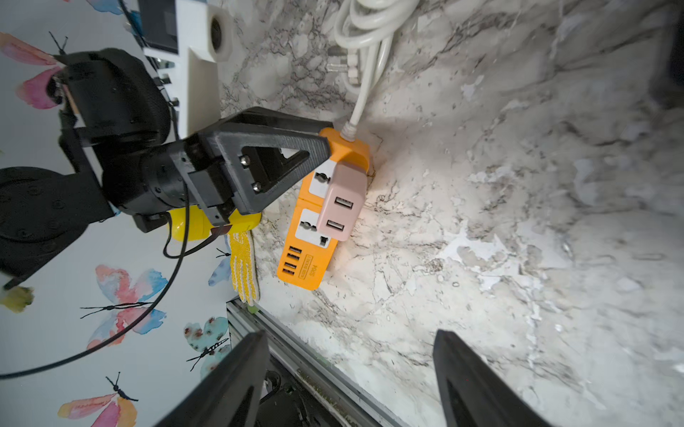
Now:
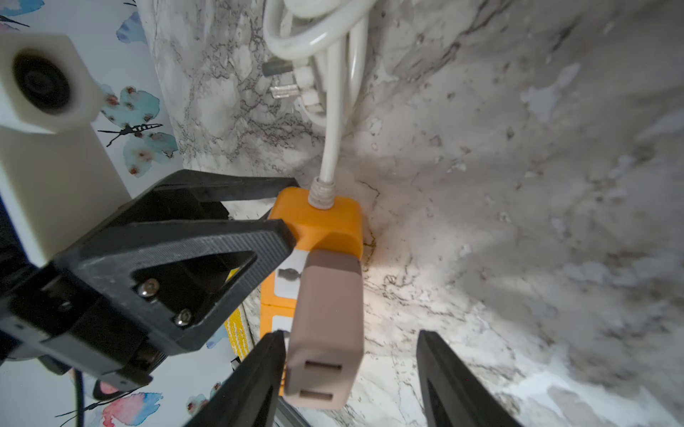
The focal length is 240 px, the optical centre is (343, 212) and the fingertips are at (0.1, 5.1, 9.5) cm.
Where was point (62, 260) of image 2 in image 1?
[206, 131]
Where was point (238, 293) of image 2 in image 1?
[292, 179]
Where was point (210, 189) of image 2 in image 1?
[278, 119]
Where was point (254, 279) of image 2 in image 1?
[301, 173]
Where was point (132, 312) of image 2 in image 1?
[233, 173]
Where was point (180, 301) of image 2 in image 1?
[254, 179]
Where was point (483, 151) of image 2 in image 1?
[441, 115]
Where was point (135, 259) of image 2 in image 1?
[245, 139]
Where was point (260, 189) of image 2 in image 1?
[309, 125]
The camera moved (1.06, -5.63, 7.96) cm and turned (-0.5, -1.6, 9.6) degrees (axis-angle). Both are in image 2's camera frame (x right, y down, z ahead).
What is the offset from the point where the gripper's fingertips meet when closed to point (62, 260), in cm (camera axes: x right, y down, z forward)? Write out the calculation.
Same point in image 1: (206, 131)
Lens distortion: small
Corrected for the turn = (206, 131) rotated by (0.5, 1.6, -9.6) degrees = (203, 153)
Shift in x = 203 - 62 = 141 px
Pixels from centre = 203 - 343 = -140 px
Depth = (focal length · move right - pixels from centre · move ahead) / shift = (240 · 1.06 - (-140) · 7.96) / 141 = (254.4 - (-1114.4)) / 141 = 1368.8 / 141 = 9.7 cm
Right of the camera ≈ -11.5 cm
Down from the camera ≈ 1.8 cm
From the fingertips = (right, down, depth) - fingertips = (-11.5, 1.8, 9.7) - (0.1, 5.1, 9.5) = (-11.6, -3.3, 0.2) cm
Between the fingers? no
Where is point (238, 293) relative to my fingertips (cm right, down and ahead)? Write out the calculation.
Same point in image 1: (292, 179)
Lens distortion: small, but non-square pixels can throw off triangulation
Depth ≈ 11.3 cm
Right of the camera ≈ -5.0 cm
Down from the camera ≈ 3.6 cm
From the fingertips = (right, down, depth) - fingertips = (-5.0, 3.6, 11.3) - (0.1, 5.1, 9.5) = (-5.1, -1.5, 1.8) cm
Between the fingers? no
